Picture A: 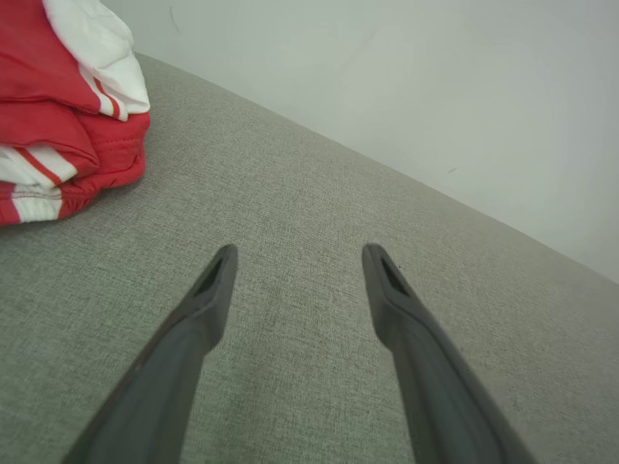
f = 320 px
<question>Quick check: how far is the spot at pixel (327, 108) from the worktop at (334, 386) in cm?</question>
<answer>50.0 centimeters</answer>
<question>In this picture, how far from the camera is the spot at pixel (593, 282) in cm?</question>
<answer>46.0 centimeters</answer>
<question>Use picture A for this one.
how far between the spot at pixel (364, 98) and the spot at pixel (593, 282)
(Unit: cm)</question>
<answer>45.0 centimeters</answer>
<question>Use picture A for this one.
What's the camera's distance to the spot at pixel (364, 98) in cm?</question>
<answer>55.2 centimeters</answer>
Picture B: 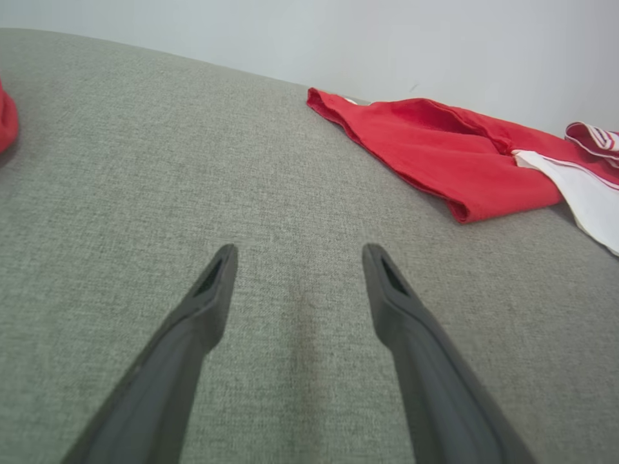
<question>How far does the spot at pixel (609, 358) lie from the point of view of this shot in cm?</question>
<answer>18.5 centimeters</answer>
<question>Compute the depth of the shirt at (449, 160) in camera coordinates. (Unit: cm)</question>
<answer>25.9 centimeters</answer>
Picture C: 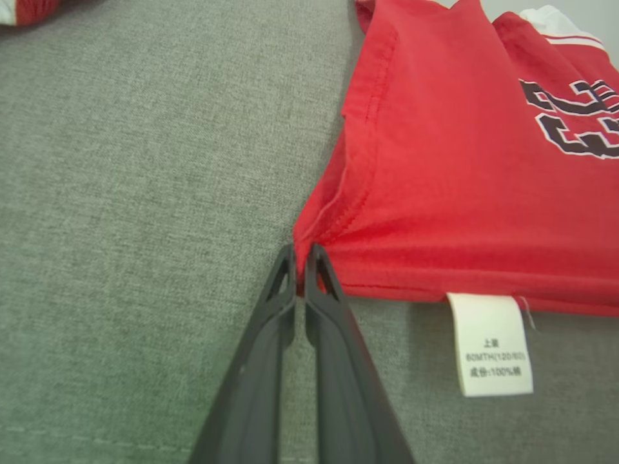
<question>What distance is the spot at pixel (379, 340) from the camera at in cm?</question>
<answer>11.3 centimeters</answer>
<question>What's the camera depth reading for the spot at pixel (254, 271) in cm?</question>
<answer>11.1 centimeters</answer>
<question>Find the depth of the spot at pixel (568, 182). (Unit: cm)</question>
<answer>17.7 centimeters</answer>
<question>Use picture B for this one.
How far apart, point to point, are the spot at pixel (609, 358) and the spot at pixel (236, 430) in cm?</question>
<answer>21.5 centimeters</answer>
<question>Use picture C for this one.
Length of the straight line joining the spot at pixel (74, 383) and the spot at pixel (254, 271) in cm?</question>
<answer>6.2 centimeters</answer>
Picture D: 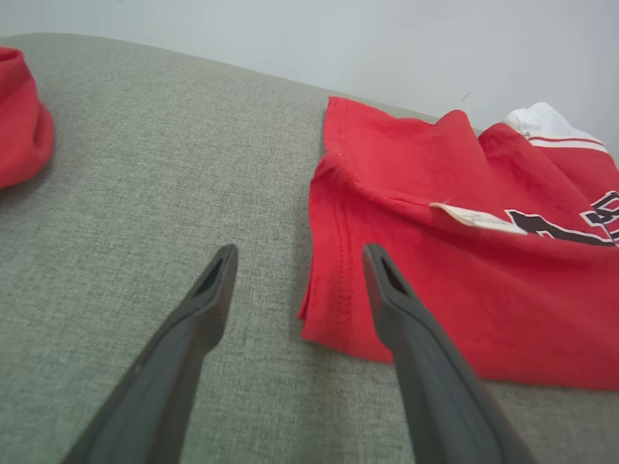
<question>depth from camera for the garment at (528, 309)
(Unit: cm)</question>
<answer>14.2 centimeters</answer>
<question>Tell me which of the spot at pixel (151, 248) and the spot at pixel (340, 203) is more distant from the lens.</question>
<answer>the spot at pixel (340, 203)</answer>
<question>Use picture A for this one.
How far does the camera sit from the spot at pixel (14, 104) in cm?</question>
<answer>13.5 centimeters</answer>
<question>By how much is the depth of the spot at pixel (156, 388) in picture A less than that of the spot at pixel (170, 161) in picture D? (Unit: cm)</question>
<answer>11.2 centimeters</answer>
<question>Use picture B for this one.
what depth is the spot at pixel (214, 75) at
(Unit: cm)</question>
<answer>29.8 centimeters</answer>
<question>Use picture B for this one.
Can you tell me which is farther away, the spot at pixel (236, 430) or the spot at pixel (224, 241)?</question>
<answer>the spot at pixel (224, 241)</answer>
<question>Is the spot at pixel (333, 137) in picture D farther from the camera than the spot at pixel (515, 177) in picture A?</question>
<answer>nope</answer>
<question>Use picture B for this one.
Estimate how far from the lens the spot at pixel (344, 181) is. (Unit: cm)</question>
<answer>21.7 centimeters</answer>
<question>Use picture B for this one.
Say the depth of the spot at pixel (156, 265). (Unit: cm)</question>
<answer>13.8 centimeters</answer>
